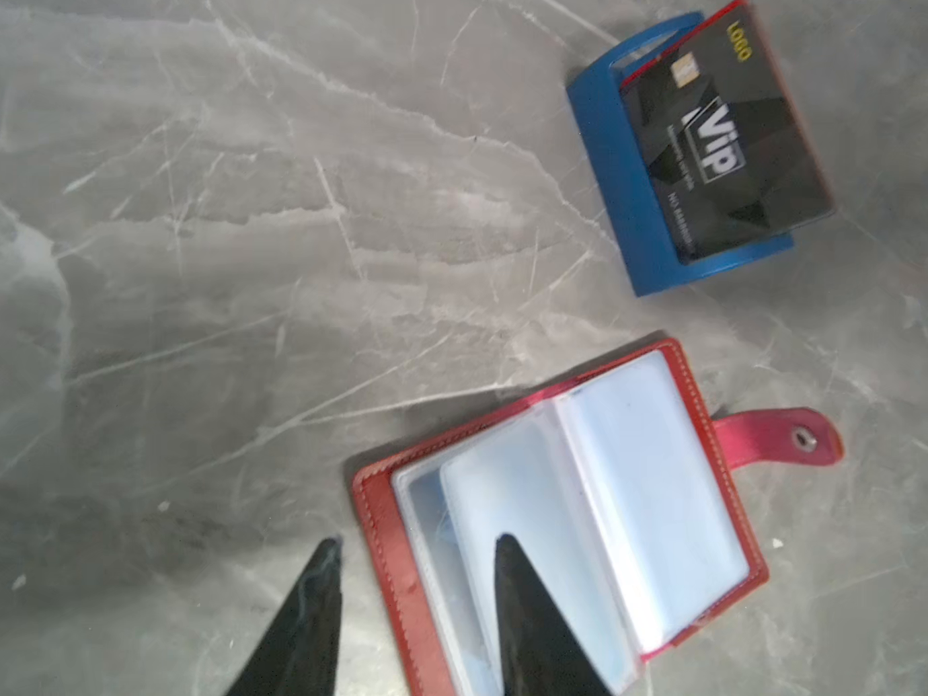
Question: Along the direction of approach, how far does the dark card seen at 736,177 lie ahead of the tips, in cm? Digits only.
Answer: 12.8

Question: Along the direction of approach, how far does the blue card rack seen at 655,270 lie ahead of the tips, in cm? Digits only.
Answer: 12.7

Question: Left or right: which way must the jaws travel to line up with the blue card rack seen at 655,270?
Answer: right

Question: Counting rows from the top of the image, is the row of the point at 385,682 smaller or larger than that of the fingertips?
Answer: larger

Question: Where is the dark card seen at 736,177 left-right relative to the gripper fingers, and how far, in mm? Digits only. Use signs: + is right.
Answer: 130

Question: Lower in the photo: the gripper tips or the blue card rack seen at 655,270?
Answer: the gripper tips

